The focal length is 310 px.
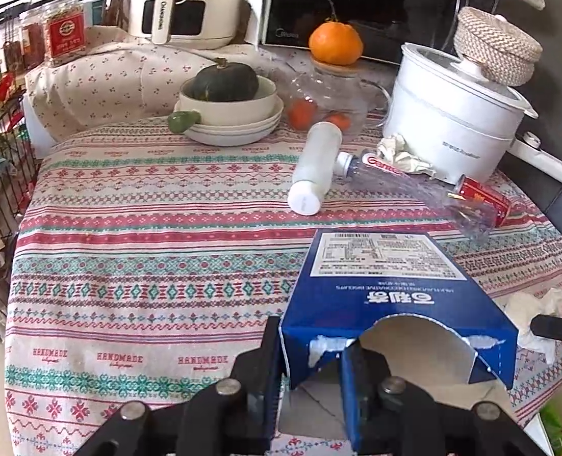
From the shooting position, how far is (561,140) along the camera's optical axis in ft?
1.489

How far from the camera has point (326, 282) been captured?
0.406ft

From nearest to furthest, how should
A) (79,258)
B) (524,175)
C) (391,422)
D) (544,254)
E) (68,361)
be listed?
(391,422), (68,361), (79,258), (544,254), (524,175)

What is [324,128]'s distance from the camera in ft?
1.412

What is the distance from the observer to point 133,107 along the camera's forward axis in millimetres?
518

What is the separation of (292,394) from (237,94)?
0.413m

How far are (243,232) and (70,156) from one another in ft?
1.032

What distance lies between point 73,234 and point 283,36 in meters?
0.443

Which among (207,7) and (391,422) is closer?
(391,422)

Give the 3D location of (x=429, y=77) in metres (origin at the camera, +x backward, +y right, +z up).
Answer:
(-0.365, 0.200, 0.215)

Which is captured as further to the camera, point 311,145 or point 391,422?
point 311,145

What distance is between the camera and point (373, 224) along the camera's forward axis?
0.373 m

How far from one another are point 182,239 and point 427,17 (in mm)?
575

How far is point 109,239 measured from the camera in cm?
30.4

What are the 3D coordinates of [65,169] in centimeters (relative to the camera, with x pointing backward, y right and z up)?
(-37.5, -31.7, 9.0)

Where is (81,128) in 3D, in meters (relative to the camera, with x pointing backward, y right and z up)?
(-0.518, -0.406, 0.206)

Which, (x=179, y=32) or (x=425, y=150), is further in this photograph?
(x=179, y=32)

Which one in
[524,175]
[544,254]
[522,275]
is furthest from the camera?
[524,175]

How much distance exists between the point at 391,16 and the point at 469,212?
15.21 inches

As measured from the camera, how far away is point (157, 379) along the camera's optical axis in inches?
8.24

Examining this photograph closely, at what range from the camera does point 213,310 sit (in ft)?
0.867

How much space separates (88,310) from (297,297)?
22.6 centimetres

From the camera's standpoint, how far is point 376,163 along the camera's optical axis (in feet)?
1.202
